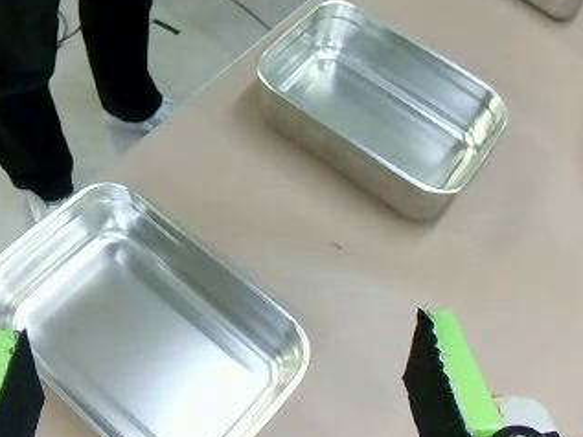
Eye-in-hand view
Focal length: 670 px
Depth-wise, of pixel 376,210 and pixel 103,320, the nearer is pixel 103,320.
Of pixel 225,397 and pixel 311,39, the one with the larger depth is pixel 311,39.
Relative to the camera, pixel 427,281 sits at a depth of 0.495 meters.
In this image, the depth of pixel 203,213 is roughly 0.491 meters.
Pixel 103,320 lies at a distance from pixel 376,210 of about 0.221 meters.
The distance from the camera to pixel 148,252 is 0.461 meters.
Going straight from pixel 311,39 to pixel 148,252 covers 0.237 meters.
